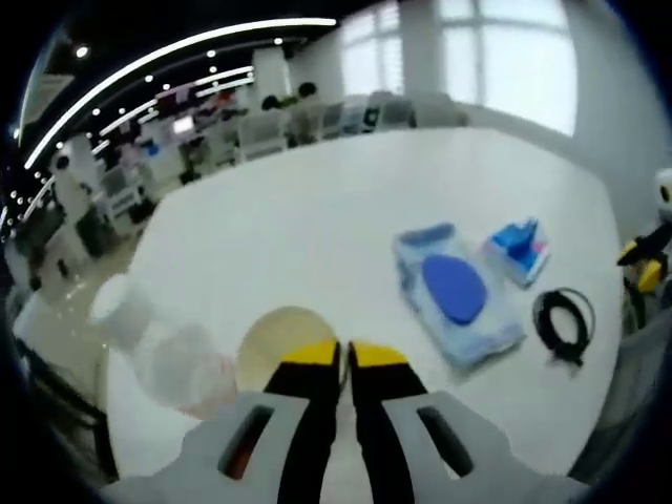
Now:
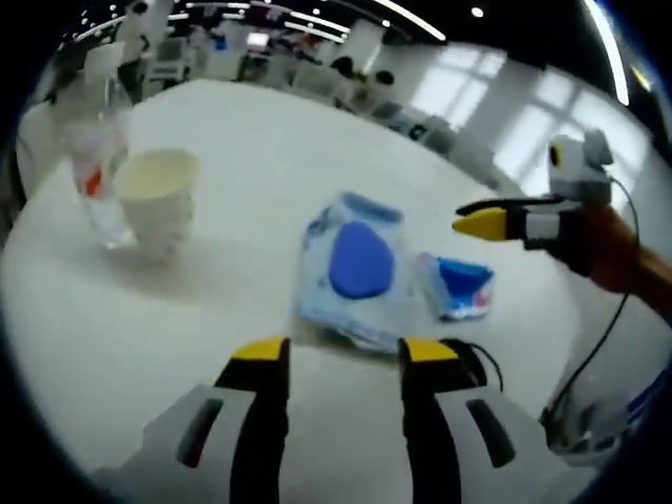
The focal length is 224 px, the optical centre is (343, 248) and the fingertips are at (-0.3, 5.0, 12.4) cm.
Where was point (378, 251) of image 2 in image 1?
[460, 269]
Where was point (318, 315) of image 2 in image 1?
[469, 353]
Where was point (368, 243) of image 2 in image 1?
[448, 268]
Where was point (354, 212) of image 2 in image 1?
[417, 248]
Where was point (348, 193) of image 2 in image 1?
[402, 235]
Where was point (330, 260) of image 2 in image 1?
[437, 304]
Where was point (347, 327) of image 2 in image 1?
[486, 344]
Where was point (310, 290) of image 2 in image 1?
[446, 338]
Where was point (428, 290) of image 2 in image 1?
[507, 271]
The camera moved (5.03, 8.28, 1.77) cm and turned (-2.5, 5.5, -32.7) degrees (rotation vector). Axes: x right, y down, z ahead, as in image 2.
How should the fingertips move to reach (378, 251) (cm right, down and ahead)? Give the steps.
In image 1: (460, 269)
Lens distortion: too large to triangulate
Depth by eye ≈ 25.9 cm
Right of the camera = (x - centre x) * depth / focal length = (378 - 343) * 25.9 / 224 = 4.0 cm
Down from the camera = (y - centre y) * depth / focal length = (251 - 248) * 25.9 / 224 = 0.3 cm
From the fingertips = (right, down, depth) - fingertips = (4.0, 0.3, 25.9) - (-0.3, 5.0, 12.4) = (4.3, -4.7, 13.5) cm
Is that point where the fingertips would close? no
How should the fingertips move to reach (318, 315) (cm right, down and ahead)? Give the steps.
In image 1: (469, 353)
Lens distortion: too large to triangulate
Depth by eye ≈ 17.0 cm
Right of the camera ≈ -2.0 cm
Down from the camera ≈ 5.3 cm
From the fingertips = (right, down, depth) - fingertips = (-2.0, 5.3, 17.0) - (-0.3, 5.0, 12.4) = (-1.7, 0.3, 4.6) cm
Is that point where the fingertips would close? no
